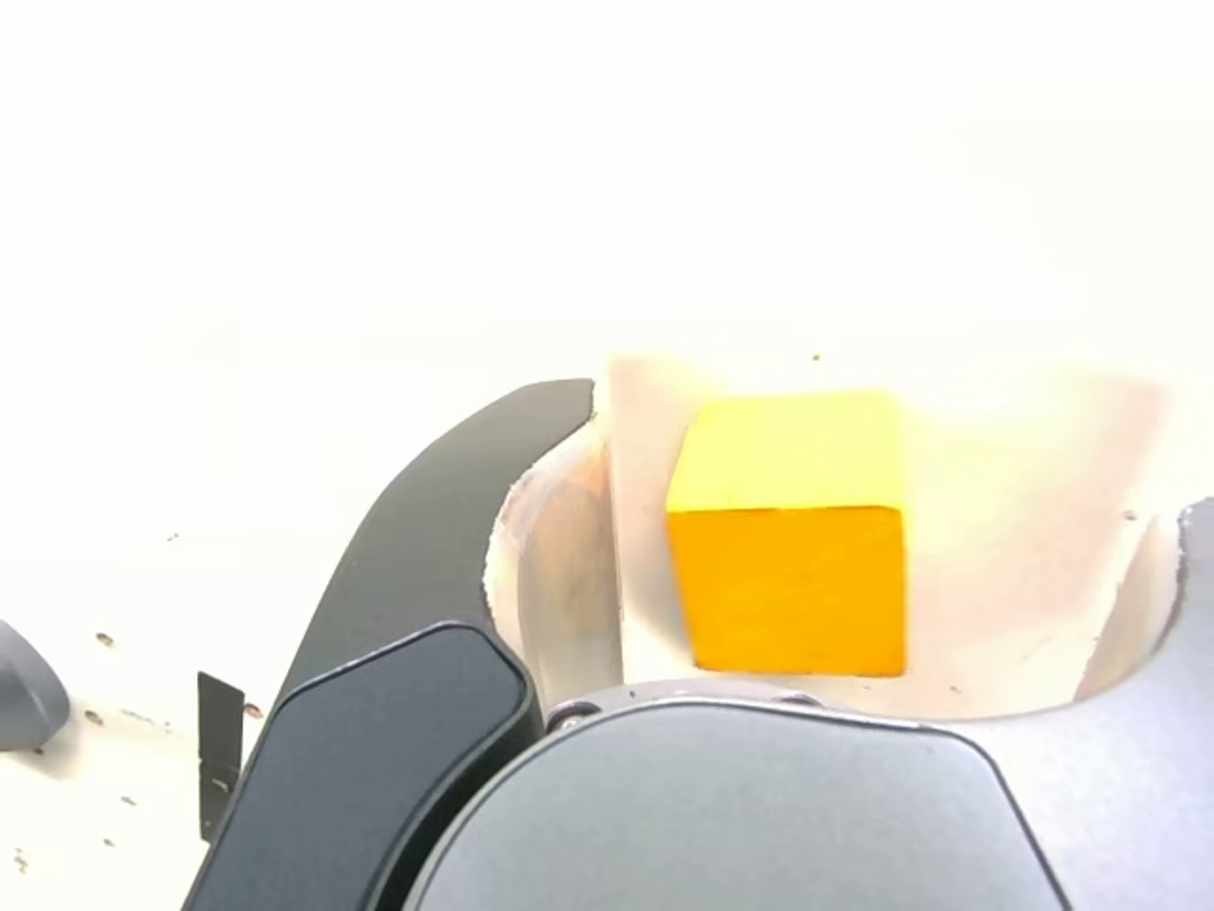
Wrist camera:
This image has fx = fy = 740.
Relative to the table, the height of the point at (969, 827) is 11.0 centimetres.
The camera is 14.5 centimetres above the table.
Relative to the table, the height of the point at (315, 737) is 11.1 centimetres.
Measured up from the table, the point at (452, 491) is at 7.9 centimetres.
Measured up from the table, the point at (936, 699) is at 0.0 centimetres.
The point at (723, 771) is 10.9 centimetres above the table.
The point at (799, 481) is 3.4 centimetres above the table.
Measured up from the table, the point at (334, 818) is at 11.7 centimetres.
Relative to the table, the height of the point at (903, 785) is 10.8 centimetres.
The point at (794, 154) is 0.0 centimetres above the table.
